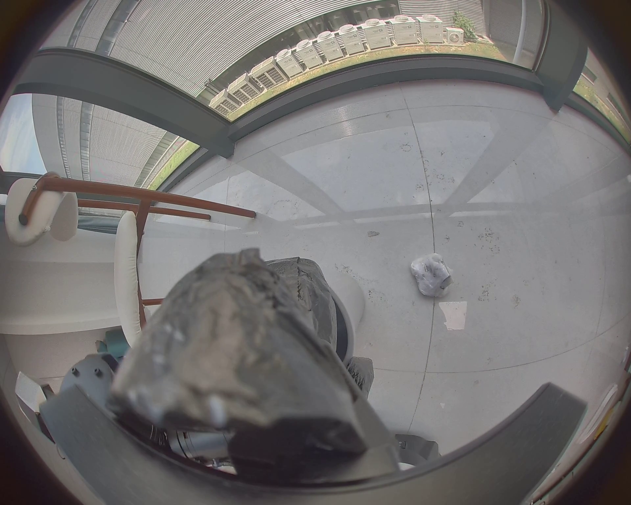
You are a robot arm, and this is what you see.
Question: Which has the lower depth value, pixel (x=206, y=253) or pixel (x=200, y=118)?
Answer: pixel (x=200, y=118)

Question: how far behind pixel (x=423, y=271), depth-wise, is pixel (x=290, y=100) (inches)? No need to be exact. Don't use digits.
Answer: seven inches

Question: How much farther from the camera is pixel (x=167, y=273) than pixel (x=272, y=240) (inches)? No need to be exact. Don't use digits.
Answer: nineteen inches

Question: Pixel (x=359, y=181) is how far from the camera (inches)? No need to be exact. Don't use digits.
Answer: eighteen inches

